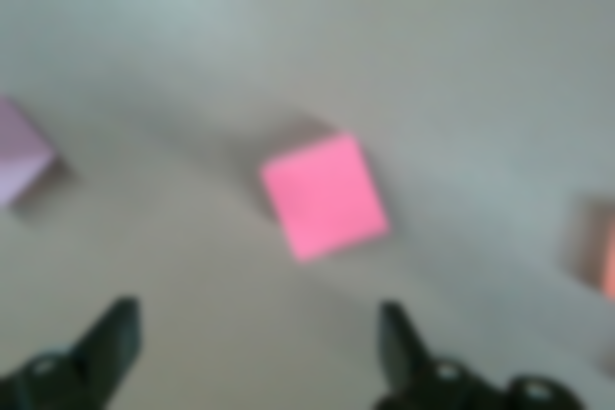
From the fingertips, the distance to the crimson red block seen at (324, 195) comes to 4.0 inches.
